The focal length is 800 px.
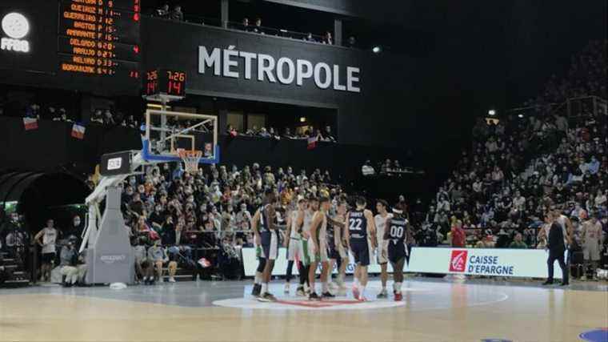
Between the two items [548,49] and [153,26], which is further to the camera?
[548,49]

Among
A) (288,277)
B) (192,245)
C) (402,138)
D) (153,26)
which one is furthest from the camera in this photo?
(402,138)

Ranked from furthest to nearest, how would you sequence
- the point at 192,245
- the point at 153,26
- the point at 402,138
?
1. the point at 402,138
2. the point at 153,26
3. the point at 192,245

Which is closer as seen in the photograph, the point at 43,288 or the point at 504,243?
the point at 43,288

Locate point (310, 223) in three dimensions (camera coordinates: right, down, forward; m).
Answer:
(0.13, 1.10, 16.62)

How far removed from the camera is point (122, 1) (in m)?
24.7

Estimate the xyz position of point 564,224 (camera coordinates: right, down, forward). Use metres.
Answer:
(7.12, 1.47, 21.77)

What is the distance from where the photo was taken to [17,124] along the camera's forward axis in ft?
88.5

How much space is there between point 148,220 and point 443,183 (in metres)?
18.3

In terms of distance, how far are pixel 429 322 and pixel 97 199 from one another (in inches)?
467

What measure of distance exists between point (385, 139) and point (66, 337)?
28.7m

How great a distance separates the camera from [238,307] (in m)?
14.2

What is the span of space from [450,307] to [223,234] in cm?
1148

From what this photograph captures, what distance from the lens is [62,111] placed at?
93.1 ft

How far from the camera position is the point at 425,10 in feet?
128

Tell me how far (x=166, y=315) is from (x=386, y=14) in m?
27.6

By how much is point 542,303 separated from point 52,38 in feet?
50.9

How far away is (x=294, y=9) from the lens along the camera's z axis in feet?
118

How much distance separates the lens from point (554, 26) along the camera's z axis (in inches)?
1570

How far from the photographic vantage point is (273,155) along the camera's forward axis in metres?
33.5

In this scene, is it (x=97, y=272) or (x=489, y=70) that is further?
(x=489, y=70)

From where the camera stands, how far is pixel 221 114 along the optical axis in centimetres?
3403

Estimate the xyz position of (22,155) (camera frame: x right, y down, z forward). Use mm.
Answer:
(-9575, -518, 27094)
